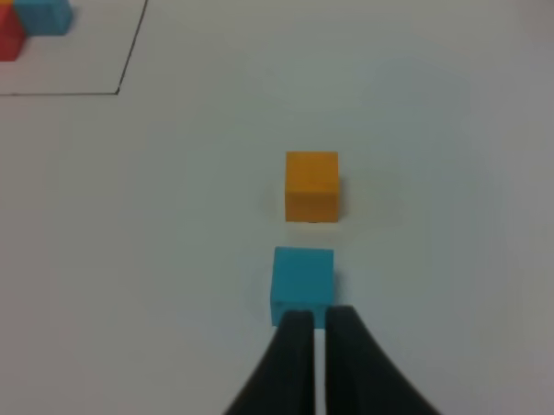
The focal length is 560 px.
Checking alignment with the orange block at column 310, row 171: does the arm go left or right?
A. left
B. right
B. right
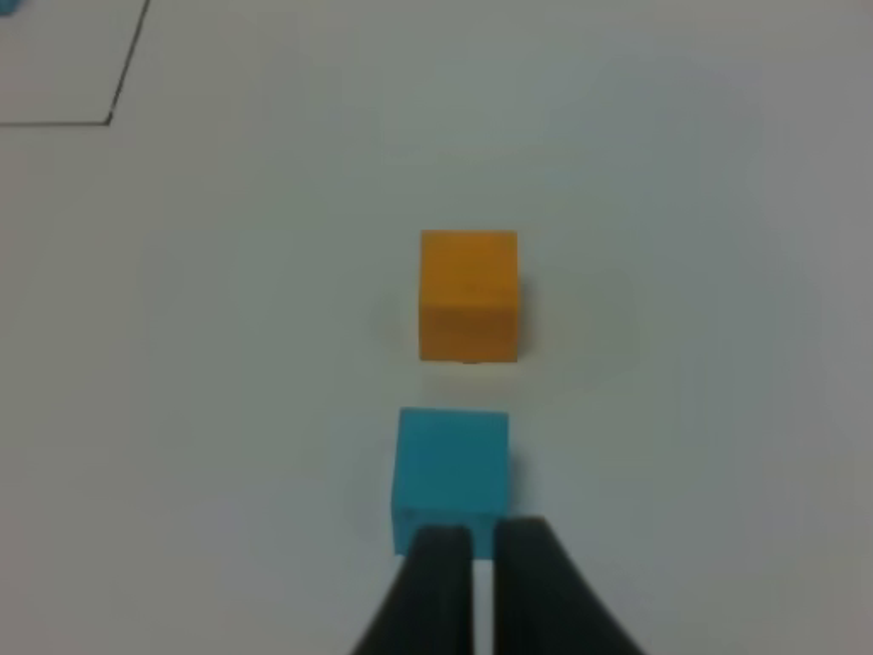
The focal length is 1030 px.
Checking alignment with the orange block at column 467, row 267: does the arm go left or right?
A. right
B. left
A. right
